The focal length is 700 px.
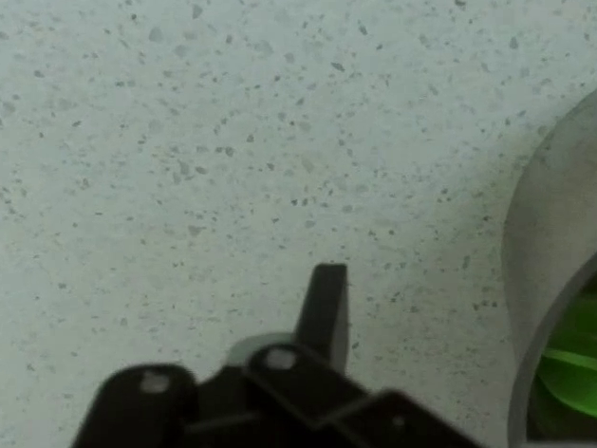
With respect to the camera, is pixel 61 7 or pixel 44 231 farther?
pixel 44 231

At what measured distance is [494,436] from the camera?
1.069 ft

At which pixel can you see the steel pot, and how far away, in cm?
(578, 204), 18.3 cm

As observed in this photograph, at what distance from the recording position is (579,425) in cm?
24.2

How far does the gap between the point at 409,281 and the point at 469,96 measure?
0.276ft

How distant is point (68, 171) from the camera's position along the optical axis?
0.944 feet

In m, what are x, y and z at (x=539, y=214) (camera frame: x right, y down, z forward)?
(0.076, -0.003, 0.211)

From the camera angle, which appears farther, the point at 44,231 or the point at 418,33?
the point at 44,231

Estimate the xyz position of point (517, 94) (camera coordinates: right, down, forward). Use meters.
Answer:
(0.079, -0.047, 0.243)

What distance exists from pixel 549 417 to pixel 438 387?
0.285 feet

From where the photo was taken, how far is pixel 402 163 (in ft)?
0.866

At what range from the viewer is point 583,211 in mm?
178

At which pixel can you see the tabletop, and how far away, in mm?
(121,158), 281 mm

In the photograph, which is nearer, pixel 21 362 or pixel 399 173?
pixel 399 173

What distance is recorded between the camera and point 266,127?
26.5cm

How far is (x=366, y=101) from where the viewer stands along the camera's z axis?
10.00 inches

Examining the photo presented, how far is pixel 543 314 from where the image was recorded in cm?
16.9

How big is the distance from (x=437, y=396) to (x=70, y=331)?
0.549ft

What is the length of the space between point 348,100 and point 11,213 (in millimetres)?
146
